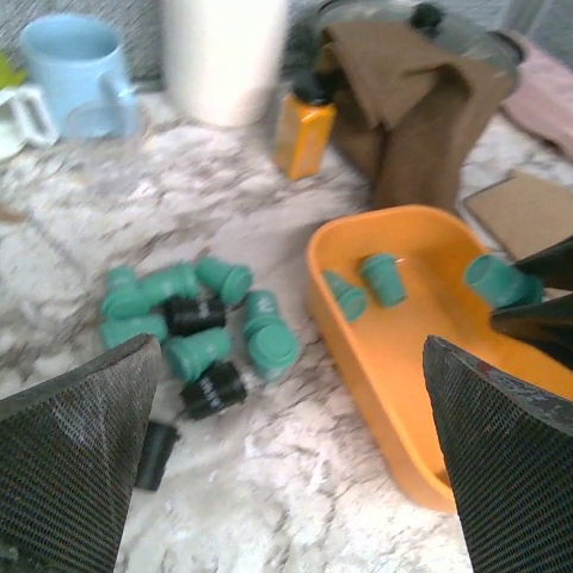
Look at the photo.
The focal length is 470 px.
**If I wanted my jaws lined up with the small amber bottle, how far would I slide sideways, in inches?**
0.7 inches to the right

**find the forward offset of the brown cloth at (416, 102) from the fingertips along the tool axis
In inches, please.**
approximately 13.2 inches

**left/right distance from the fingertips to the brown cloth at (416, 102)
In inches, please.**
4.8 inches to the right

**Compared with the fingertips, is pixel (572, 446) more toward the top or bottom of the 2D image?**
bottom

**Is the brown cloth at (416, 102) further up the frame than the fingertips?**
yes

